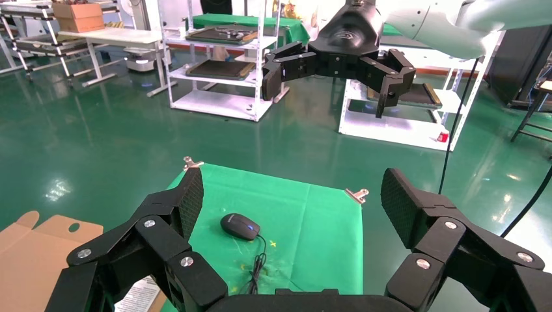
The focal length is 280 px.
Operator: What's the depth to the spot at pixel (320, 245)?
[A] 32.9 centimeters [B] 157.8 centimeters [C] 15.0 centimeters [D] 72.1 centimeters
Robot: [D] 72.1 centimeters
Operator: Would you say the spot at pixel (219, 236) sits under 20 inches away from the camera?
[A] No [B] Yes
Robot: [A] No
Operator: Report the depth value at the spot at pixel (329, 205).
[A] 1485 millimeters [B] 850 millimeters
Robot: [B] 850 millimeters
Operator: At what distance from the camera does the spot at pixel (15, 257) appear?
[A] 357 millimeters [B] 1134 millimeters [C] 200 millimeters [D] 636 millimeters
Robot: [D] 636 millimeters
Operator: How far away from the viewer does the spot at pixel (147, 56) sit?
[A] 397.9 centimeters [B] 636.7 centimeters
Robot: [A] 397.9 centimeters
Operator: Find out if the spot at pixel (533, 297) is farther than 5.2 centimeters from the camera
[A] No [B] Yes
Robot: [B] Yes
